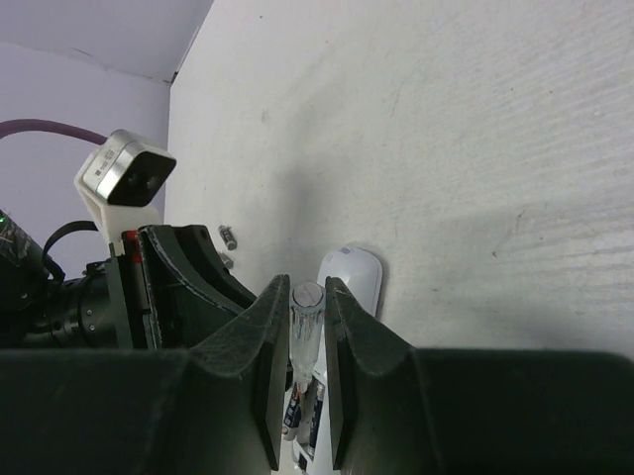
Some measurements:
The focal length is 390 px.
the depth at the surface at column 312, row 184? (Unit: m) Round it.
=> about 0.28 m
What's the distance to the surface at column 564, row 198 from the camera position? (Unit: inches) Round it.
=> about 5 in
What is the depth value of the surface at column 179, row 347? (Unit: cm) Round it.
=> about 23 cm
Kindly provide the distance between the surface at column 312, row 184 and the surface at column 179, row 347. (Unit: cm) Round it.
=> about 14 cm
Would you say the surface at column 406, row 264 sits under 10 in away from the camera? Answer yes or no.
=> yes
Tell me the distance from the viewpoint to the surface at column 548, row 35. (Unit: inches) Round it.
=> about 6 in
